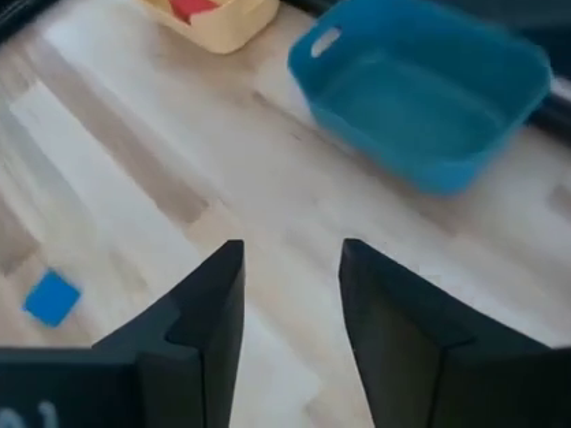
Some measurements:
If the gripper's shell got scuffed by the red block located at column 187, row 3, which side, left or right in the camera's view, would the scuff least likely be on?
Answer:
right
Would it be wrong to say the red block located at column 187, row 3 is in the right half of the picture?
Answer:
yes
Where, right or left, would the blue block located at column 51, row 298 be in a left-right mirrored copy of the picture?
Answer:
right
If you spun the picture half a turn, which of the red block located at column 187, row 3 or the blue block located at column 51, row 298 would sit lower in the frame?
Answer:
the red block
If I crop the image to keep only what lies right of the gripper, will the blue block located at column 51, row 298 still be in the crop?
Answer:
no
